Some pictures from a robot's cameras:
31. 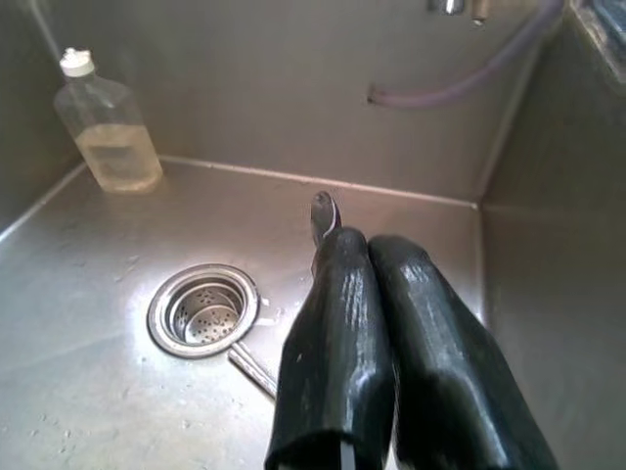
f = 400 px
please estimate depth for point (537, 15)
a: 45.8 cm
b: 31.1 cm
b
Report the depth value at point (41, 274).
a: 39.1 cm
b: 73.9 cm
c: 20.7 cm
a
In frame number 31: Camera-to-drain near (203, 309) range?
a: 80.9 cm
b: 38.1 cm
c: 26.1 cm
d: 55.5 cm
b
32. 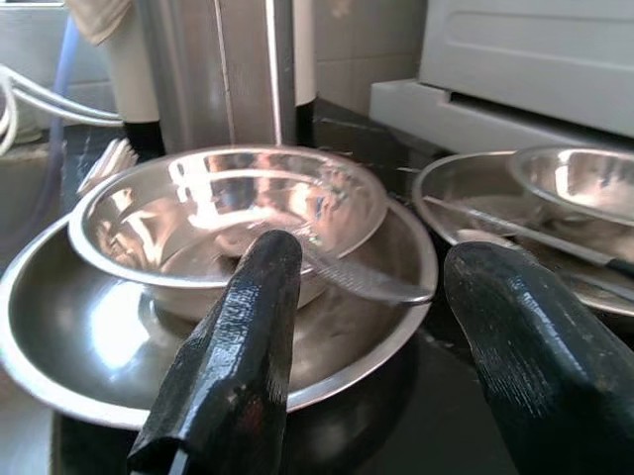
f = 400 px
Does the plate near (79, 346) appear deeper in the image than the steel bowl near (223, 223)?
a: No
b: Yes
a
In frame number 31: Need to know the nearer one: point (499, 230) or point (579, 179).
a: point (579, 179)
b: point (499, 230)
a
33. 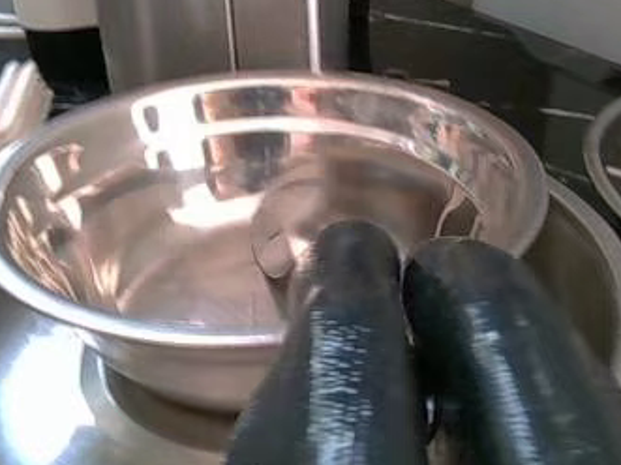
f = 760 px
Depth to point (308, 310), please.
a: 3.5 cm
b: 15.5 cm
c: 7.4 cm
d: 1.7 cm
c
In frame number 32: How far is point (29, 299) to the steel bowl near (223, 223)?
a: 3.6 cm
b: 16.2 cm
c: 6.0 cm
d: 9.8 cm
d
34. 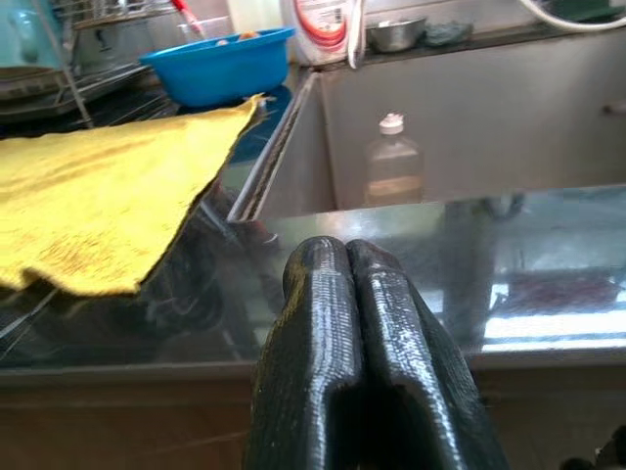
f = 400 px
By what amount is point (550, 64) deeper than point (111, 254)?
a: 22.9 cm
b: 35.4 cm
b
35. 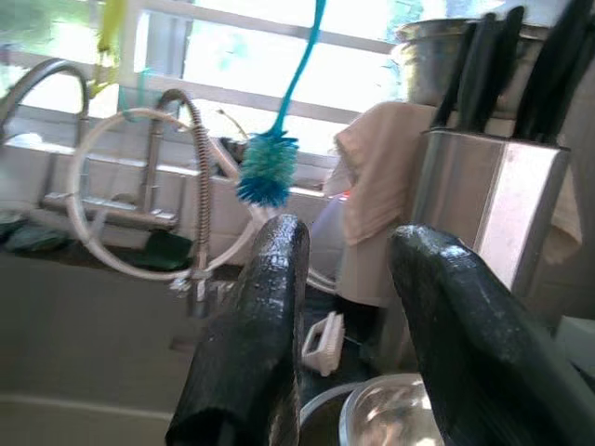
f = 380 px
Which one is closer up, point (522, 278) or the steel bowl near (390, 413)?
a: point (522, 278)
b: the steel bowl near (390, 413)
b
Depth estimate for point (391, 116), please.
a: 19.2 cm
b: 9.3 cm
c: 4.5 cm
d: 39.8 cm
d
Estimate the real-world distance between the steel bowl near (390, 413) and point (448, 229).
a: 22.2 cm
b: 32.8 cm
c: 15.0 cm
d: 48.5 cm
c
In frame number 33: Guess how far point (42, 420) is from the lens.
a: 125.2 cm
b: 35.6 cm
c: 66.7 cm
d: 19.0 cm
d
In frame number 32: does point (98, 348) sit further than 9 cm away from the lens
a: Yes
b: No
a
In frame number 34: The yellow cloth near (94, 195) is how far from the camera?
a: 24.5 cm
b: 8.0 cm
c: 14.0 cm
a
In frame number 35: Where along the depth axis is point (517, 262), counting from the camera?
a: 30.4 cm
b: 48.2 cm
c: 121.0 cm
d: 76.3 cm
a
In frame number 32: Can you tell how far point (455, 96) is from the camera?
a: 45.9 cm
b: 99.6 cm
a
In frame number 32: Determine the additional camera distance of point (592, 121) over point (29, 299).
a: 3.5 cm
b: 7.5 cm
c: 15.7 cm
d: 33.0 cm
c
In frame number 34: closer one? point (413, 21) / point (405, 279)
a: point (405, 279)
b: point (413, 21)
a
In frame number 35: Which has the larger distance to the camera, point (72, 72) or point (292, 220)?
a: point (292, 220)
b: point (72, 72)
b
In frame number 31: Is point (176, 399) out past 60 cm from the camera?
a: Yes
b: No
b
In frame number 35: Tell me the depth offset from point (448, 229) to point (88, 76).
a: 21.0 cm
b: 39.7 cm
a
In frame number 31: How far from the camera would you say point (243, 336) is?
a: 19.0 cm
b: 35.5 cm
b
